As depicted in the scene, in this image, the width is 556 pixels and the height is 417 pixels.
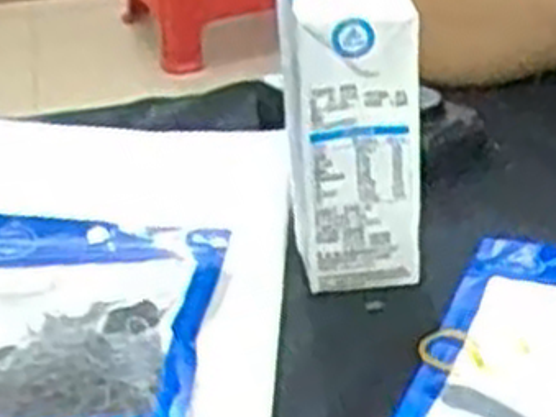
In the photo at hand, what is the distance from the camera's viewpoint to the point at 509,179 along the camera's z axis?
54.4cm

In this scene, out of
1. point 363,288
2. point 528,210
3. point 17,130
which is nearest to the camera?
point 363,288

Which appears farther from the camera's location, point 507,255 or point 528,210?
point 528,210

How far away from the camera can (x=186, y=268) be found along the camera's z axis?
45.7 cm

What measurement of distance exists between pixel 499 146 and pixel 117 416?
0.235 meters

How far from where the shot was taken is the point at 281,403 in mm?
403

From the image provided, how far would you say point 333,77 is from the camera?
41.9 centimetres

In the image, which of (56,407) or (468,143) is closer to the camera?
(56,407)

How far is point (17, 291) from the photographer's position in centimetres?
46.4

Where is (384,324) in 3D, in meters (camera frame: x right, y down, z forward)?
(0.037, 0.041, 0.441)

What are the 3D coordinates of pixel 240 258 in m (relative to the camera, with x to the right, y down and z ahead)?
(-0.019, 0.025, 0.647)

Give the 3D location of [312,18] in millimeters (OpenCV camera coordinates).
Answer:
(12, -62, 417)

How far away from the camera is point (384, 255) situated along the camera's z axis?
45.8 cm

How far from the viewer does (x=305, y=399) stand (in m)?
0.402

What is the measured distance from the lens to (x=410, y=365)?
417 millimetres

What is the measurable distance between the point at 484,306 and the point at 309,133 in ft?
0.286

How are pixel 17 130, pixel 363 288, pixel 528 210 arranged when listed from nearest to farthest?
pixel 363 288 → pixel 528 210 → pixel 17 130

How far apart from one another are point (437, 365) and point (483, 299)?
4.2 cm

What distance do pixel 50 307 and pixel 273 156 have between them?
0.182 meters

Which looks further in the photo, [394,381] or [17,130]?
[17,130]

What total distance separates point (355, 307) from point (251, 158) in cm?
17.2

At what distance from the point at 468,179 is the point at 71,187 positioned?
204 millimetres

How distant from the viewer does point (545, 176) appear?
536 mm
